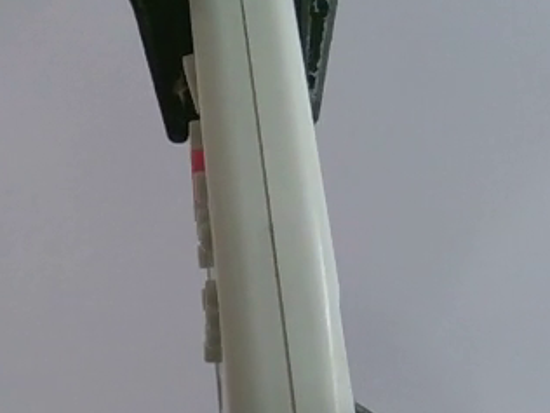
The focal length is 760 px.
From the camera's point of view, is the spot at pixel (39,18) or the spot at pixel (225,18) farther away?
the spot at pixel (39,18)
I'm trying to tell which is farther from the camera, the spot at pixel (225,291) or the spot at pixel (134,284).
the spot at pixel (134,284)
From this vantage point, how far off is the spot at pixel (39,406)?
approximately 604 mm
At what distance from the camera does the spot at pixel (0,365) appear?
approximately 605 mm
